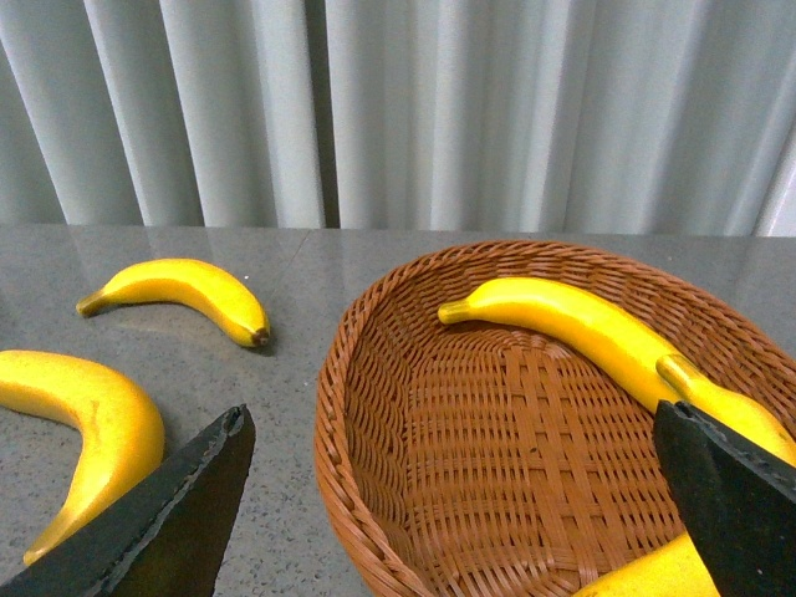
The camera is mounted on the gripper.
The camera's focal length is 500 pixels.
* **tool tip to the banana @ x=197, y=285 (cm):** 37.0
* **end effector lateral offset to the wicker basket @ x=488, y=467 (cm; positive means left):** -4.2
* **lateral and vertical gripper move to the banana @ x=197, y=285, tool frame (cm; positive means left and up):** [18.1, -12.7]
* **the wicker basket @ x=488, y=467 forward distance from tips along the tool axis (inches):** 4.7
